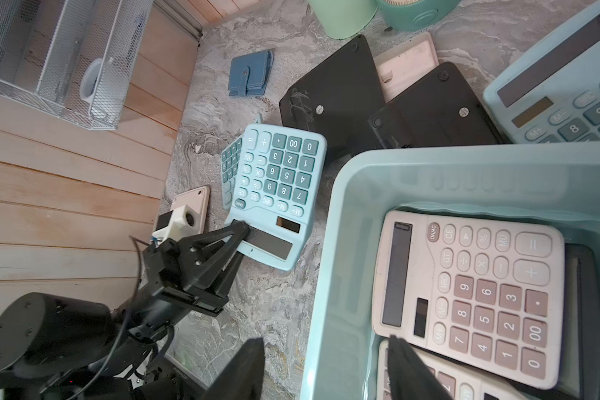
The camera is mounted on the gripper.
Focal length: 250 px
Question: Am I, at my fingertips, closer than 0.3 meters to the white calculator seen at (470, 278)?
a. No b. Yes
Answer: b

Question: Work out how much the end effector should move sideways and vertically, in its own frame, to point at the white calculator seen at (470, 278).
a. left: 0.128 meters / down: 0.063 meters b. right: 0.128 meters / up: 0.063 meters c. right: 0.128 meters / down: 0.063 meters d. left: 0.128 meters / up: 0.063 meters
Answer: c

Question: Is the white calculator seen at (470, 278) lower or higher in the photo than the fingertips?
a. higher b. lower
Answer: a

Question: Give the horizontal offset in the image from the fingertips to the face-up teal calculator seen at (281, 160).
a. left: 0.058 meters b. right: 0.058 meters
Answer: a

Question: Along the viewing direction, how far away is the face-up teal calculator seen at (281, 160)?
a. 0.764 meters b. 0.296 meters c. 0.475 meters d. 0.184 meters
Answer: b

